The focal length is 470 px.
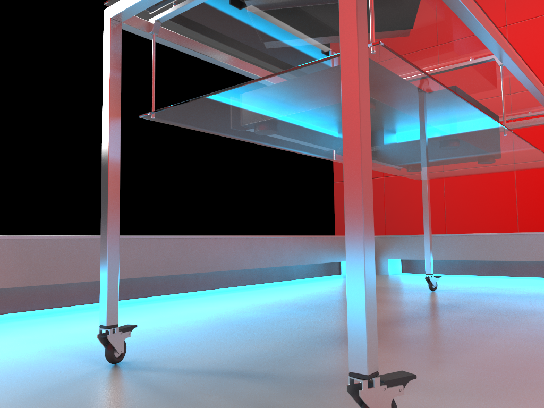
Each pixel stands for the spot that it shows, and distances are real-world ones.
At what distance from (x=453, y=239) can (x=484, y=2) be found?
6.31ft

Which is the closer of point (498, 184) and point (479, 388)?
point (479, 388)

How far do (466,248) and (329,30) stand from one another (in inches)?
81.0

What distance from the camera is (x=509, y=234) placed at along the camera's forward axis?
2578 millimetres

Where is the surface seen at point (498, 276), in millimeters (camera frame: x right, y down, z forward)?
(1328, 426, 2768)

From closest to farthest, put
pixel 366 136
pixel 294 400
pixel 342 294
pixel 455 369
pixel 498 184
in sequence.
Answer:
pixel 366 136
pixel 294 400
pixel 455 369
pixel 342 294
pixel 498 184

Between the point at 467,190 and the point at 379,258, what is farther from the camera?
the point at 467,190

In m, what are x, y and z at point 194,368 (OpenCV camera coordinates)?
(-0.14, 0.29, 0.84)

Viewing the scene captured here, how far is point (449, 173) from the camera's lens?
5.95 ft

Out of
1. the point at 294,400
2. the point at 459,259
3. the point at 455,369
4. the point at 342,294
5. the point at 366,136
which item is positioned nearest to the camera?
the point at 366,136

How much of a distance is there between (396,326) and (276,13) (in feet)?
2.65

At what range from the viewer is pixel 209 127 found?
3.39ft

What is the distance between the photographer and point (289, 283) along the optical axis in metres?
2.52

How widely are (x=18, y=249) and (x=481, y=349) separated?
1.27 m

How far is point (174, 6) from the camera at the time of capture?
911 millimetres

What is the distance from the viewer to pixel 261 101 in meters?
0.85

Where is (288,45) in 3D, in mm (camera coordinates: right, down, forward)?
(40, -375, 1118)

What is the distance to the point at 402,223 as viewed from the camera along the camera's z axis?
12.6ft

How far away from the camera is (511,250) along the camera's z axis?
2.57m

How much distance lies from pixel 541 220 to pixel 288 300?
89.5 inches

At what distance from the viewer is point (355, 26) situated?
1.79 feet

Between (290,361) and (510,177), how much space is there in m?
2.99

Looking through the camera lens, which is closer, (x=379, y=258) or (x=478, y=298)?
(x=478, y=298)
